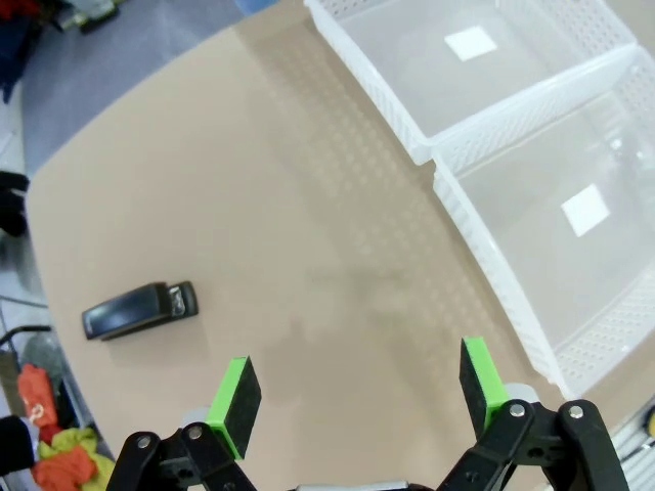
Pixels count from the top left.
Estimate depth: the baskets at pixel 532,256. Around 11.7 inches.
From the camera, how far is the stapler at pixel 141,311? Around 11.0 inches.
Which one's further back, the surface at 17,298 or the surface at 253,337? The surface at 17,298.
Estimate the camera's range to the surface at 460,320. Around 11.9 inches.
